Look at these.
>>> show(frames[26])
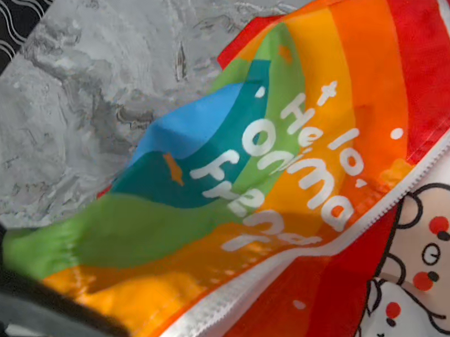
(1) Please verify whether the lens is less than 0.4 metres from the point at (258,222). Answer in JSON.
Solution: {"estimate": true}
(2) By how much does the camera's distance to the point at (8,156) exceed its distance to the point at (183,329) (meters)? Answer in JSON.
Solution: {"estimate_m": 0.360}
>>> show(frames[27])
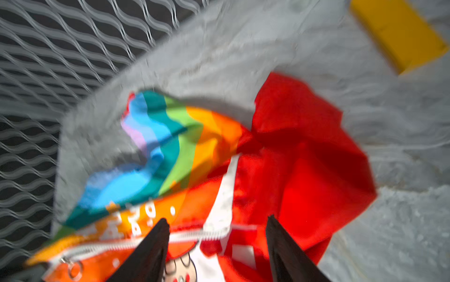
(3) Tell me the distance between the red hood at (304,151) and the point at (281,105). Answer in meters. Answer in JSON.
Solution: {"estimate_m": 0.054}
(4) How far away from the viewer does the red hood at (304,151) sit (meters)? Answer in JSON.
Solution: {"estimate_m": 0.141}
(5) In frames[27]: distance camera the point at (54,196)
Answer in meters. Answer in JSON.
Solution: {"estimate_m": 0.600}
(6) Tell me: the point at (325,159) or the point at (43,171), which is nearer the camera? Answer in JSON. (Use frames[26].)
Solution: {"estimate": "point at (325,159)"}
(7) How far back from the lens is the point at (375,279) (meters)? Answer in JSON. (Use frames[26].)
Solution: {"estimate_m": 0.248}
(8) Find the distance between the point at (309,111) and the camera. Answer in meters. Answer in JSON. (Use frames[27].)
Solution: {"estimate_m": 0.157}
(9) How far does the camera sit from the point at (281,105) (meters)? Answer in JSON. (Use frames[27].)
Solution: {"estimate_m": 0.172}
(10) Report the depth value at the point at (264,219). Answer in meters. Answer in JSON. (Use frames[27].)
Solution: {"estimate_m": 0.139}
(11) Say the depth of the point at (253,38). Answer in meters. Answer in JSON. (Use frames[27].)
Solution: {"estimate_m": 0.242}
